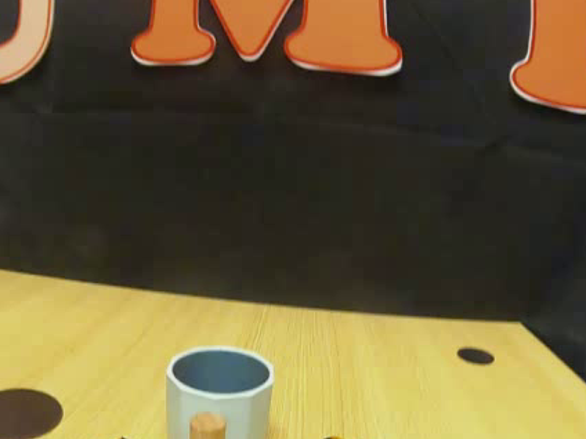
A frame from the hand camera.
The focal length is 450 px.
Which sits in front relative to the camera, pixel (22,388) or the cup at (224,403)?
cup at (224,403)
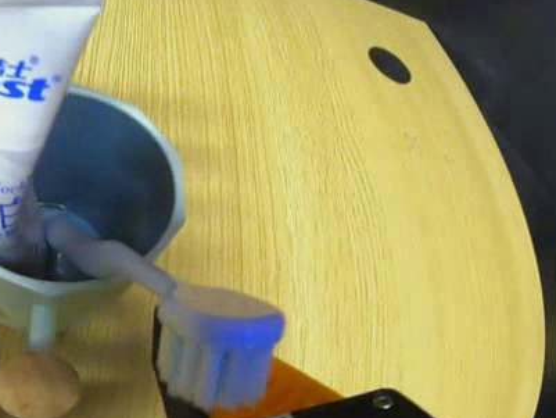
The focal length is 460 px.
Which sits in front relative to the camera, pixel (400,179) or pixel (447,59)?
pixel (400,179)
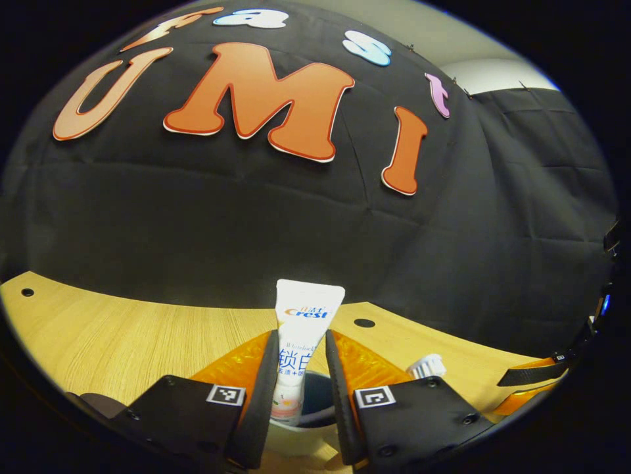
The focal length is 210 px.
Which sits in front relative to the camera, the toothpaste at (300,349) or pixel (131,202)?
toothpaste at (300,349)
